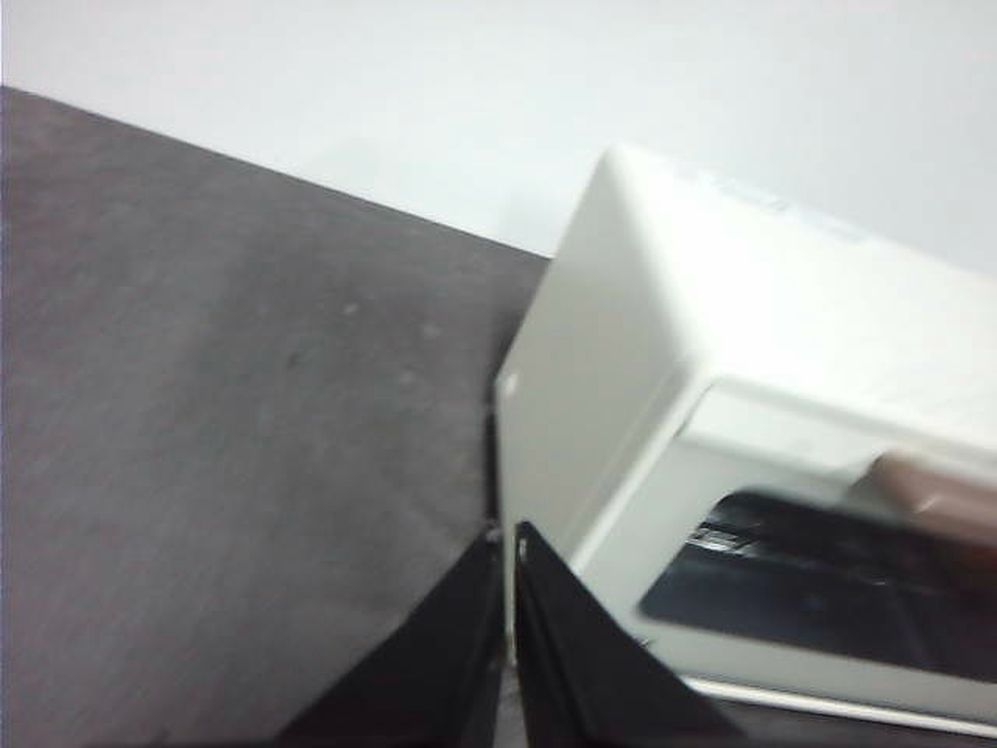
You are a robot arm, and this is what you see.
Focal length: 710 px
Prompt: State the lateral offset of the oven located at (748, 466) with respect to the gripper tips. Give it in centimeters.
Response: right: 8.5 cm

Prompt: How far must I push the gripper forward so the fingertips line up with the oven located at (748, 466) (centimeters)?
Response: around 12.3 cm

